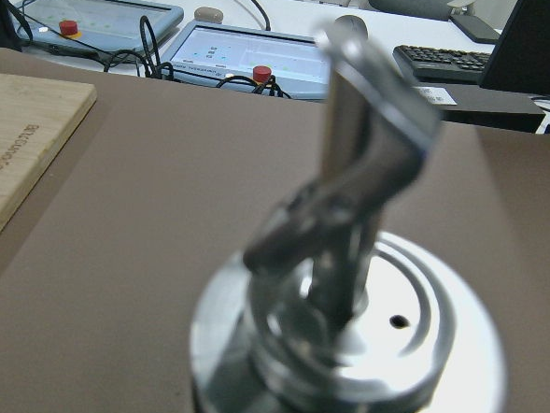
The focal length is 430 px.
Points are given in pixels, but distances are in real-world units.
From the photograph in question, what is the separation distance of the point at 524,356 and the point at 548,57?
14.12 inches

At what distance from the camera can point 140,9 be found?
0.83 metres

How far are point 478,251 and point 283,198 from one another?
0.529 ft

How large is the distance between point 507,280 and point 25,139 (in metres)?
0.40

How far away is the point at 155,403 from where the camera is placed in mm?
232

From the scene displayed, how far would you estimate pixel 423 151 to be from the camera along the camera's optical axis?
0.441 feet

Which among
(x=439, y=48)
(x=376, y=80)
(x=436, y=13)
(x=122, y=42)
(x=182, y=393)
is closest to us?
(x=376, y=80)

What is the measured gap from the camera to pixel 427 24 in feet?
3.38

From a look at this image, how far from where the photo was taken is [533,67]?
0.49 meters

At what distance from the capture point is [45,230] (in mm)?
312

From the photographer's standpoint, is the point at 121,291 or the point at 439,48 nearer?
the point at 121,291

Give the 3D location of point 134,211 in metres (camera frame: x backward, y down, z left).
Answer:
(-0.335, 0.004, 0.109)

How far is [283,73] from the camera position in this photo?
2.304 feet

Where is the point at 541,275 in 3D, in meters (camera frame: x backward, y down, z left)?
(-0.333, 0.053, -0.204)

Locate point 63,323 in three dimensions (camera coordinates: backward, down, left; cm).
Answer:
(-25.9, 7.1, 12.8)

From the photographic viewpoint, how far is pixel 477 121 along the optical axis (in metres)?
0.60

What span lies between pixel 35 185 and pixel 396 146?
0.31m

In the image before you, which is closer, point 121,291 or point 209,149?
point 121,291

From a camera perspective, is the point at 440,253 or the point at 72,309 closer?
the point at 72,309

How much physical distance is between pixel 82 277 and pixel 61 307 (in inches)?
0.99

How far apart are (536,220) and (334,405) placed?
28.2cm

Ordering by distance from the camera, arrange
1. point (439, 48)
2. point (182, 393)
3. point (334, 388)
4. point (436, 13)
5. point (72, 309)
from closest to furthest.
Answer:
point (334, 388) → point (182, 393) → point (72, 309) → point (439, 48) → point (436, 13)

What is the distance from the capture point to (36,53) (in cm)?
69.5
